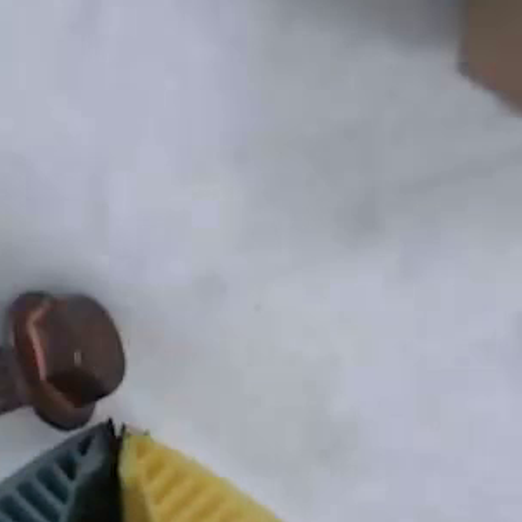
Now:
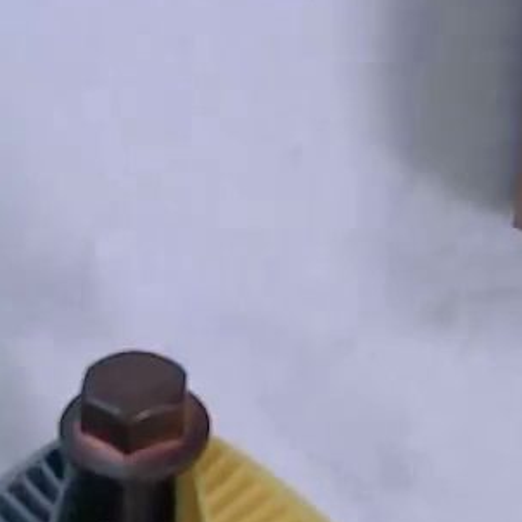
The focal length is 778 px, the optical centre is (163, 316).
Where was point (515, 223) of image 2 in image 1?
[463, 68]
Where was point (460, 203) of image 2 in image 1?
[372, 45]
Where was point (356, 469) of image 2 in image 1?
[271, 434]
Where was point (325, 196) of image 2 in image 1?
[163, 61]
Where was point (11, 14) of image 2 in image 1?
out of view
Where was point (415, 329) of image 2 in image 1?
[327, 243]
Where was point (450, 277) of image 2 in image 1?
[368, 162]
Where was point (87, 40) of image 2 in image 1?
out of view
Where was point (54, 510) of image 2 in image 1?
on the gripper
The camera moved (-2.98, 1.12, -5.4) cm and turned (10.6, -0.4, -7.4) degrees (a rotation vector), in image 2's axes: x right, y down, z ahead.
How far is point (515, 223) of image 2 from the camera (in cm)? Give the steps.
In image 1: (463, 68)
Lens distortion: small
With the camera's turn undone = (463, 68) rotated by (-10.6, 0.4, 7.4) degrees = (478, 258)
Disparity in x = 478 - 515 = -37 px
Pixels from centre = 478 - 163 = 315 px
Depth = (focal length * move right - pixels from centre * move ahead) / disparity = (778 * (-2.98) - 315 * (-5.4)) / (-37) = (-2318.44 - (-1701)) / (-37) = -617.44 / (-37) = 16.7 cm
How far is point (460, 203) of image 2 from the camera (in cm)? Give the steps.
In image 1: (372, 45)
Lens distortion: small
With the camera's turn undone = (372, 45) rotated by (-10.6, 0.4, 7.4) degrees = (392, 225)
Disparity in x = 392 - 460 = -68 px
Pixels from centre = 392 - 163 = 229 px
Depth = (focal length * move right - pixels from centre * move ahead) / disparity = (778 * (-2.98) - 229 * (-5.4)) / (-68) = (-2318.44 - (-1236.6)) / (-68) = -1081.84 / (-68) = 15.9 cm
